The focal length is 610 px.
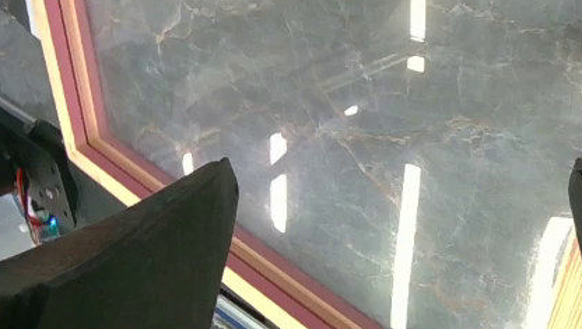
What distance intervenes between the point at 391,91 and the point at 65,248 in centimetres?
13.9

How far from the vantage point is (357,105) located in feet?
0.758

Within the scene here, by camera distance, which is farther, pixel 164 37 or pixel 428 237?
pixel 164 37

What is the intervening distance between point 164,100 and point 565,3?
0.782 ft

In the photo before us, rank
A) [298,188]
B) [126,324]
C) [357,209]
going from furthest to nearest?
[298,188]
[357,209]
[126,324]

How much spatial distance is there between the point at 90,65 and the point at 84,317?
0.318 meters

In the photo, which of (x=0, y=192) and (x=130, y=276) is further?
(x=0, y=192)

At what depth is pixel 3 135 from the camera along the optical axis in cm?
54.2

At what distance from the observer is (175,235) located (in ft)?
0.387

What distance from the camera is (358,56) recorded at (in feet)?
0.720

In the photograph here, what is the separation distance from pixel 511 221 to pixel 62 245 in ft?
0.477

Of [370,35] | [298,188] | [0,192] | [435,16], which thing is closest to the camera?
[435,16]

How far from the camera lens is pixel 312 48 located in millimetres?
237

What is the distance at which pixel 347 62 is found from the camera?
225 millimetres

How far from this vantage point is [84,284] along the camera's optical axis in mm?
88

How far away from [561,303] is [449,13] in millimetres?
95

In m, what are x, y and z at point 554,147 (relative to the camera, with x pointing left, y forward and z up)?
(-0.080, 0.174, 0.005)

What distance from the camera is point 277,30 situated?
9.73 inches

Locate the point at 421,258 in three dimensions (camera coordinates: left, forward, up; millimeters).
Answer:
(-53, 241, -37)

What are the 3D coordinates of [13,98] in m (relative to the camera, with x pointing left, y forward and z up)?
(0.217, 0.530, 0.055)

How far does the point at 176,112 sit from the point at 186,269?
22.4 centimetres

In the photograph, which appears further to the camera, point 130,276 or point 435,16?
point 435,16

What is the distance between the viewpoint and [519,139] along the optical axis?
0.182 meters
